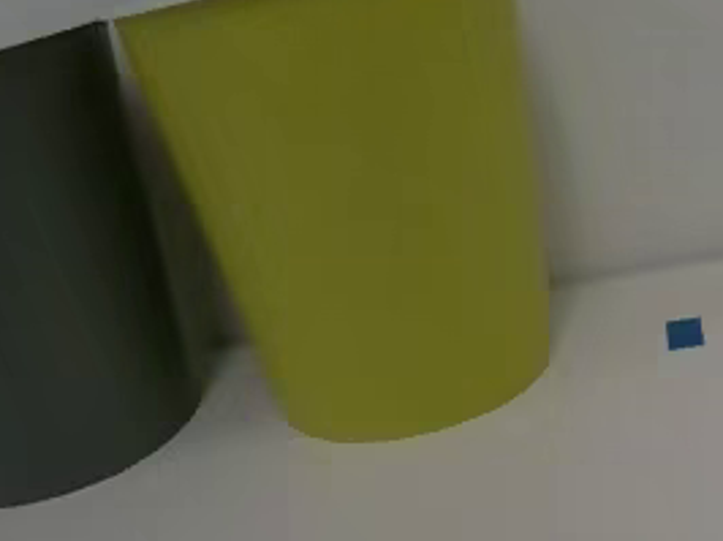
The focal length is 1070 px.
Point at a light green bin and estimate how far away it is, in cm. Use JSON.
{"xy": [354, 188], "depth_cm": 48.4}
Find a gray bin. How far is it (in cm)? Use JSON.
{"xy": [1, 259], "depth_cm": 51.7}
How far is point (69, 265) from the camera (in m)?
0.538
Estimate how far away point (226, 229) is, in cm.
51.9
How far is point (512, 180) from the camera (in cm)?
52.1
